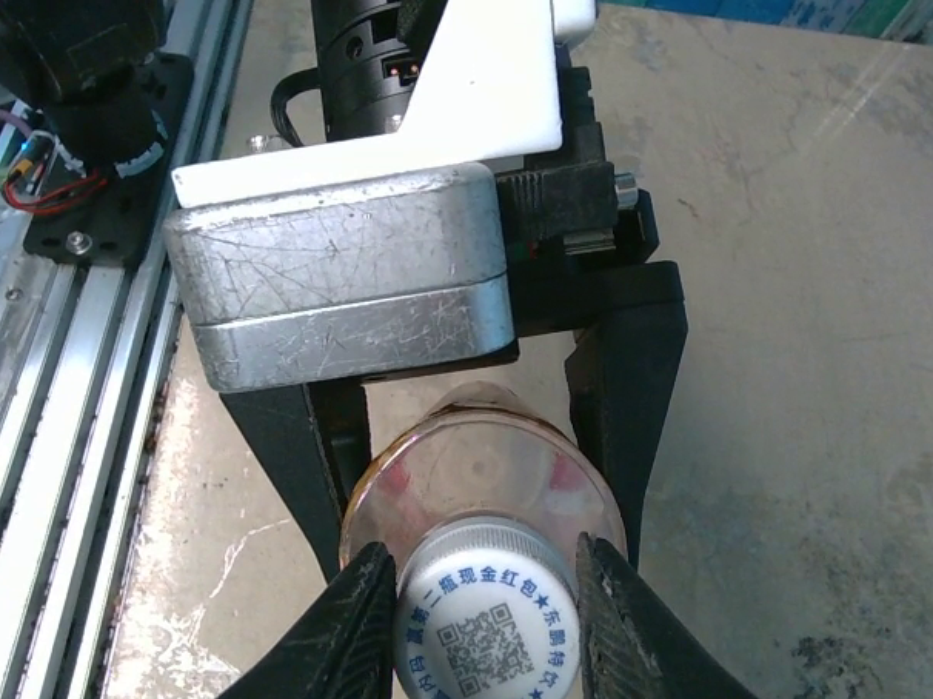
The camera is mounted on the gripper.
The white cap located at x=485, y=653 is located 12 mm from the end effector's fingertips.
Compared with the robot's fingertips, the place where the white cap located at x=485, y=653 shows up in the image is lower.
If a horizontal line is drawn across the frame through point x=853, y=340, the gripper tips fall below it.
